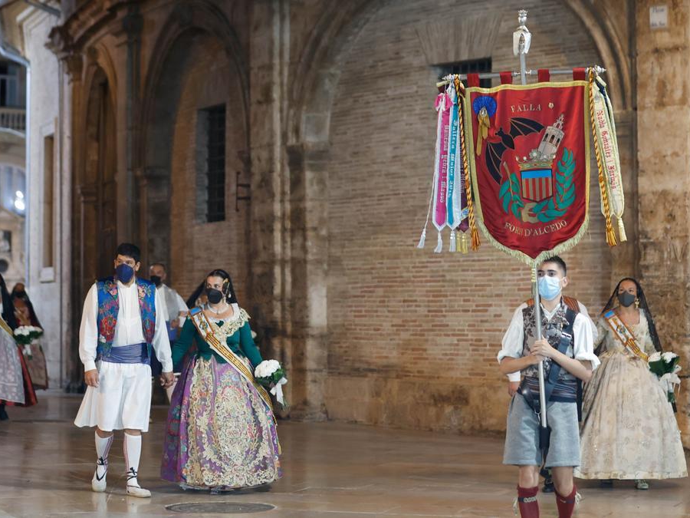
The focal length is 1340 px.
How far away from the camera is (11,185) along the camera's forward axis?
4444cm

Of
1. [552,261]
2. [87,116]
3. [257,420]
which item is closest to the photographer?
[552,261]

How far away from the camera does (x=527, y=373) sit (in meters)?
7.90

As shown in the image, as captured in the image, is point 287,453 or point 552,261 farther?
point 287,453

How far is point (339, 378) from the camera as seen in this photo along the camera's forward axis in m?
17.5

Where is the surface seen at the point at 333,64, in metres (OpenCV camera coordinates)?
(-0.15, -2.53, 17.55)

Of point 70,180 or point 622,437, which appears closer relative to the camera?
point 622,437

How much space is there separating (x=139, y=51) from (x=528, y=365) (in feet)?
50.7

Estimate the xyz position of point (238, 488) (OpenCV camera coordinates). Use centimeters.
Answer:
(-84, 180, 1053)

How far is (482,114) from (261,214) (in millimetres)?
9676

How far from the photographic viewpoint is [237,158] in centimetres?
1960

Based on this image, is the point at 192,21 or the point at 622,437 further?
the point at 192,21

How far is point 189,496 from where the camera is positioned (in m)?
10.4

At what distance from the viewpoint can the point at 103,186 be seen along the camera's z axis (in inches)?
956

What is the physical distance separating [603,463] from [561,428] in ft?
10.5

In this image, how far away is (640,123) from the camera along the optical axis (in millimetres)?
13751

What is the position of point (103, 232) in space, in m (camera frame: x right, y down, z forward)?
(-4.35, -0.47, 24.18)

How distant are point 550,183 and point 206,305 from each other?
137 inches

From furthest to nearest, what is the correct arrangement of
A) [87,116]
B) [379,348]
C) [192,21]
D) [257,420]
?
[87,116] > [192,21] > [379,348] > [257,420]

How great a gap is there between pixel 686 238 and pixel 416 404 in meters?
4.37

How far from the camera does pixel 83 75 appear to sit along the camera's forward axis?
24513 millimetres

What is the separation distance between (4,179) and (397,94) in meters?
30.0

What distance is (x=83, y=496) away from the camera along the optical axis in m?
10.3
